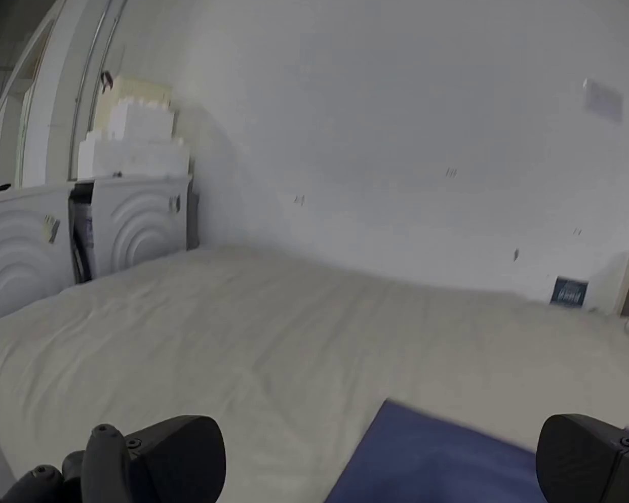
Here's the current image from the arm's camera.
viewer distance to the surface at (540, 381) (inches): 16.8
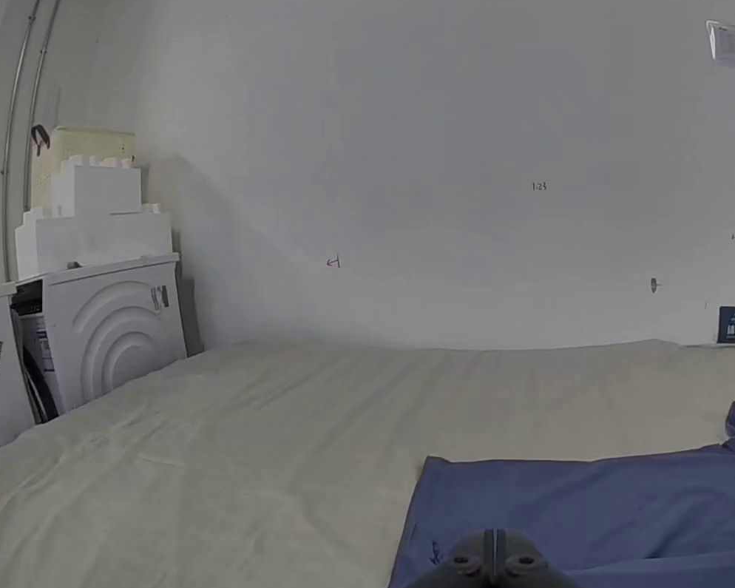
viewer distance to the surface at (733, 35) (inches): 31.5
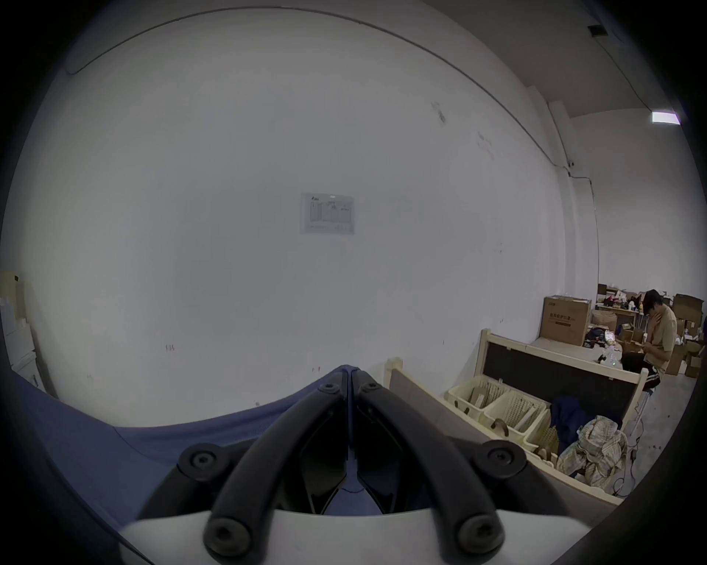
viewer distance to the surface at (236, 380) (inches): 27.4
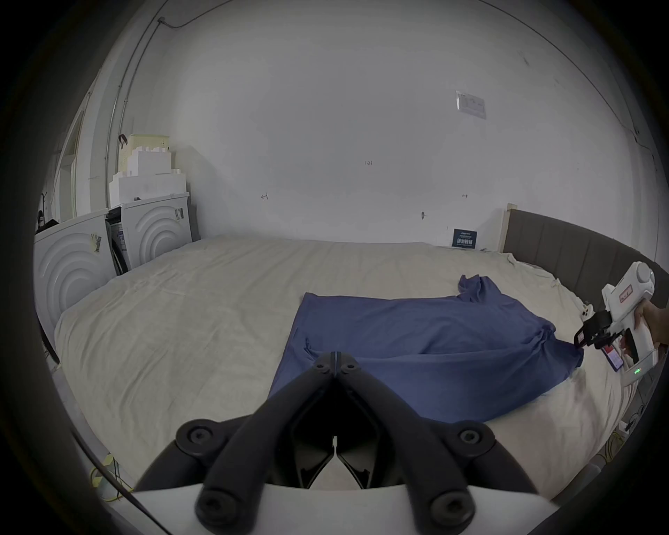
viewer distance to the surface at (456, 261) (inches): 31.5
